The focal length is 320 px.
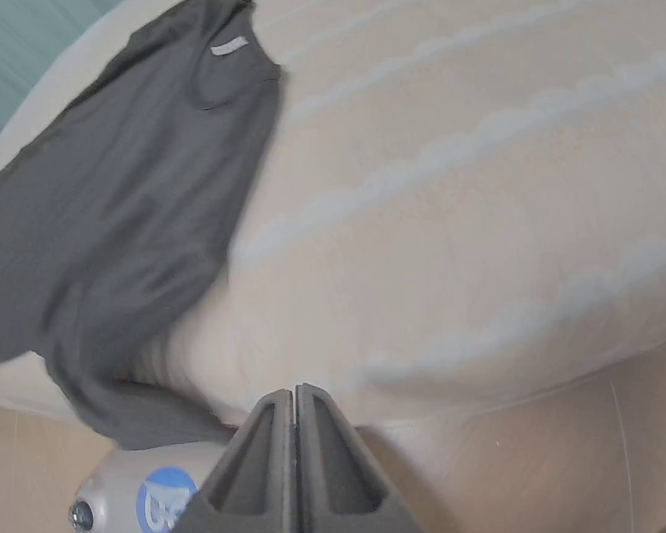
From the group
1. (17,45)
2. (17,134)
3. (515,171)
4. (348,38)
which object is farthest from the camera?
(17,45)

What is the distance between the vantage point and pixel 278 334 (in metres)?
0.136

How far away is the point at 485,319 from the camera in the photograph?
117mm

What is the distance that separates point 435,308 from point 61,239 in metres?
0.279

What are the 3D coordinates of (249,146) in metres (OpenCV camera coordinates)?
(-0.048, -0.069, 0.172)

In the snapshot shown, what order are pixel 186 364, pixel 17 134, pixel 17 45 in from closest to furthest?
1. pixel 186 364
2. pixel 17 134
3. pixel 17 45

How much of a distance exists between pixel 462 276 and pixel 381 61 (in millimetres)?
137

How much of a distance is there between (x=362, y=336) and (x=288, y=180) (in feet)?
0.281

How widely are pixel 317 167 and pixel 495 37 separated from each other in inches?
5.17

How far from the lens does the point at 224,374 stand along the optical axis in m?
0.145

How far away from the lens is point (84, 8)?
3.241 feet

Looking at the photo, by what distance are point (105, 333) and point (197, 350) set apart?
0.063 meters

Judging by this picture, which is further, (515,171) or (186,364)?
(186,364)

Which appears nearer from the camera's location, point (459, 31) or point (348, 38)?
point (459, 31)

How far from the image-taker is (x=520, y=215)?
0.115 metres

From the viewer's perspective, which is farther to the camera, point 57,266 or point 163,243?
point 57,266

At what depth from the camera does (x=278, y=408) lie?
8.2 centimetres

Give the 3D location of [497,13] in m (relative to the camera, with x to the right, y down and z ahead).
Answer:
(0.110, -0.153, 0.154)

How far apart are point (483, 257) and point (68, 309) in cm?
24.8

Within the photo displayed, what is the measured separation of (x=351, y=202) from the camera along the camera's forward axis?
14.1 centimetres

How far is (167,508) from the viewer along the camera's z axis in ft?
0.871

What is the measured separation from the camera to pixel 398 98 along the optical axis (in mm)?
154

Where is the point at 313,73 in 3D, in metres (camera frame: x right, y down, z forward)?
(-0.010, -0.128, 0.188)
